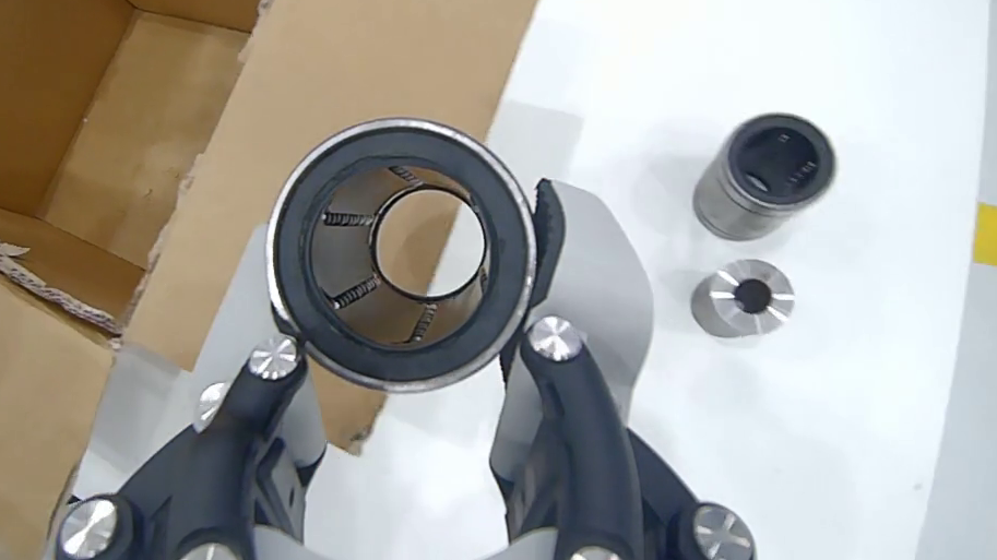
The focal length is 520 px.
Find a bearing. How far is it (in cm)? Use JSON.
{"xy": [325, 285], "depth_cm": 10.5}
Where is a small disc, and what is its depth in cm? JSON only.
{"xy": [742, 296], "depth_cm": 25.8}
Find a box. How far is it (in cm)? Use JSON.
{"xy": [71, 32], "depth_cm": 44.0}
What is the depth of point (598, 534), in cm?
6.2
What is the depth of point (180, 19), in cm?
46.9
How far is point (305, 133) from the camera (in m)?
0.22
